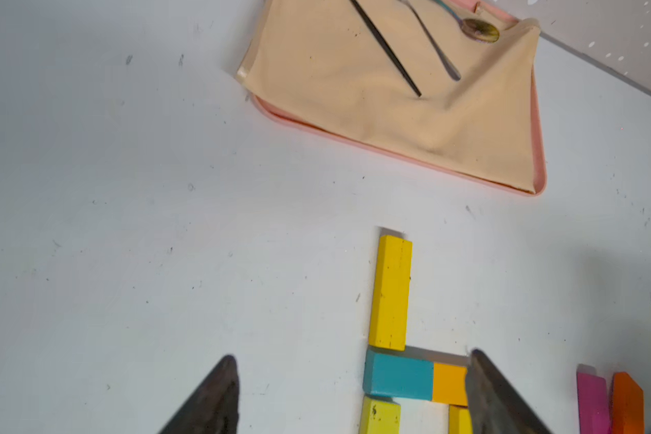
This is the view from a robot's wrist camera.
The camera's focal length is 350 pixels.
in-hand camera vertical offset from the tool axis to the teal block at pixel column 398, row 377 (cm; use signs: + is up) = -18.6
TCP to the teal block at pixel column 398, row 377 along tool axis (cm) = 12.2
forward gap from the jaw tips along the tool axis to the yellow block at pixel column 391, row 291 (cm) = 16.8
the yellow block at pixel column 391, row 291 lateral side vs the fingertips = right
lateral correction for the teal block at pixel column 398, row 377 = right
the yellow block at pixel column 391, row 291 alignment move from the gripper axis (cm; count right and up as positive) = (3.7, -14.2)
